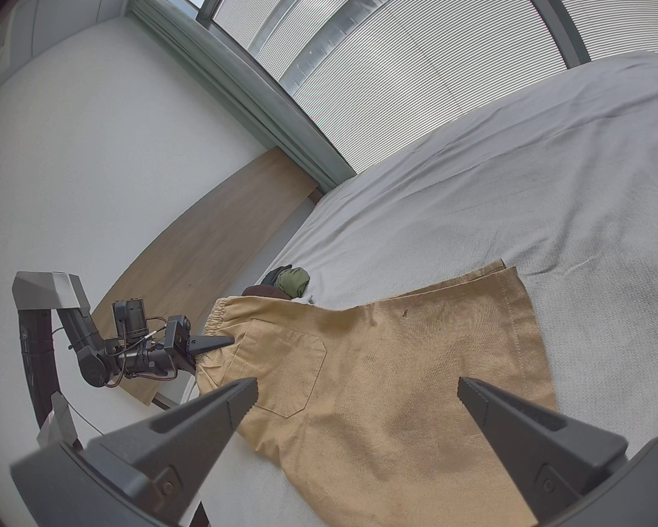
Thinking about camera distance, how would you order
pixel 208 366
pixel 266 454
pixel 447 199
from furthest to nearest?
pixel 447 199
pixel 208 366
pixel 266 454

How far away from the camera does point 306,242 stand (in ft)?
2.75

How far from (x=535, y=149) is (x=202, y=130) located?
5.063 ft

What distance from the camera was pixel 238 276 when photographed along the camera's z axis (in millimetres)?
1011

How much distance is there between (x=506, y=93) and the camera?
2.134 feet

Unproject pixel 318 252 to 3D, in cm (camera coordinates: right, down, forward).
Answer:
(-3.2, -3.5, 66.6)

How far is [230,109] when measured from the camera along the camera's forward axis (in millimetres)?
1228

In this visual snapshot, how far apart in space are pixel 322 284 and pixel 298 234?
2.058 feet

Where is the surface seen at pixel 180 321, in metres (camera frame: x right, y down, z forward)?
(-0.248, 0.093, 0.320)

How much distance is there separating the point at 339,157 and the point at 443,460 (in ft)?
4.59

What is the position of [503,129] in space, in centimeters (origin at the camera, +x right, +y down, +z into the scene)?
(42.4, -34.4, 38.8)

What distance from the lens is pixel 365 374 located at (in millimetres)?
225

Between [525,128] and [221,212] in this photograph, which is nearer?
[525,128]

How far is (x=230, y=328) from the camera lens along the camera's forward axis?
32.3 centimetres

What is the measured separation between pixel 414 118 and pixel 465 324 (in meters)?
1.19

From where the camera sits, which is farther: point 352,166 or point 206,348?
point 352,166

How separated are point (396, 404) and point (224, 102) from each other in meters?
1.75

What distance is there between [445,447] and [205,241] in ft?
3.61

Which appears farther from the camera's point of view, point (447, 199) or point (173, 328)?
point (447, 199)

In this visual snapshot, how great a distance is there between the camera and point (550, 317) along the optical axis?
0.12 meters

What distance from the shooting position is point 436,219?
33.9cm

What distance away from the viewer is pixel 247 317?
33.5 cm

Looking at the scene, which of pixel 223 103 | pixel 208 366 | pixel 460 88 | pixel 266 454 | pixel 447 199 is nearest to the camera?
pixel 266 454
